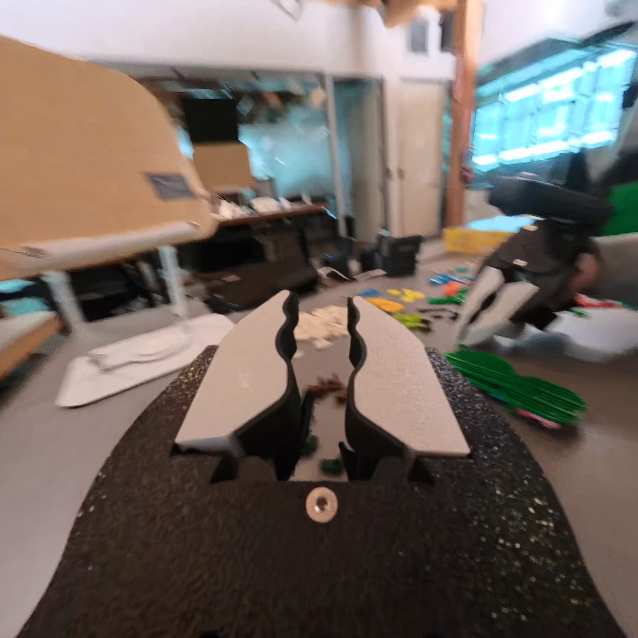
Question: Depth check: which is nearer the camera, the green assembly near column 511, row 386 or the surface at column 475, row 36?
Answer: green assembly near column 511, row 386

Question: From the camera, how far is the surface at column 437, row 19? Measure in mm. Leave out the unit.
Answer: 3943

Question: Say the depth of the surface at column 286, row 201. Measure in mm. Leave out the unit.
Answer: 2061

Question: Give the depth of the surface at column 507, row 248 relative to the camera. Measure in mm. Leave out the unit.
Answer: 302

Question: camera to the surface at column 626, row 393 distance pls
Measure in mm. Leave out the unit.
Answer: 225

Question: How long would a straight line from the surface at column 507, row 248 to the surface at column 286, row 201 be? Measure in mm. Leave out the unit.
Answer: 1997

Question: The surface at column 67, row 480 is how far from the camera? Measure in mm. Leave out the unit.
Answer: 213

